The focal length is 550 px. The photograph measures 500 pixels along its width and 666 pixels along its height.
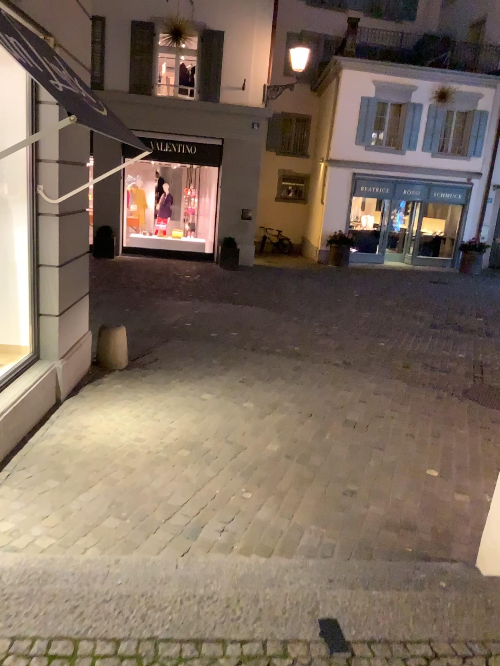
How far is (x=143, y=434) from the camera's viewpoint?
4.13 m

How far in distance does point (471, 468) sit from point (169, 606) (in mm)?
2920

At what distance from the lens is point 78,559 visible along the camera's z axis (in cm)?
229

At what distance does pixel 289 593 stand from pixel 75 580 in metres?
0.78

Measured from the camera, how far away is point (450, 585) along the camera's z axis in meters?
2.16

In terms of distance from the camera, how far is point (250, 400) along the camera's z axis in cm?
500

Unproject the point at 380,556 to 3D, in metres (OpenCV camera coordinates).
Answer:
(0.65, 1.15, 2.74)

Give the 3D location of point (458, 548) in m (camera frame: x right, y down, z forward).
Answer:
(1.12, 1.19, 2.95)

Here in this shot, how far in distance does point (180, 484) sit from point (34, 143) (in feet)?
9.05

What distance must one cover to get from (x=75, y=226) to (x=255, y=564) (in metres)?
3.09

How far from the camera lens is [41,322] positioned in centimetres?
443

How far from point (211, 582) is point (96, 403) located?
9.19 ft

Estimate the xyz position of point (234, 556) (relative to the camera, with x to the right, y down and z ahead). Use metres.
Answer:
(-0.07, 1.07, 2.56)

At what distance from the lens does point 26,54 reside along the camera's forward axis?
2.61 metres

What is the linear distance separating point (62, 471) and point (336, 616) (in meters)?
2.16

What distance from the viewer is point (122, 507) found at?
3.12 m

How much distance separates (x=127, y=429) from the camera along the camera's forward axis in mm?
4203

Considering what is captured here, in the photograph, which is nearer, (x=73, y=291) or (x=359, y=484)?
(x=359, y=484)

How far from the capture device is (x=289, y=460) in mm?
3953
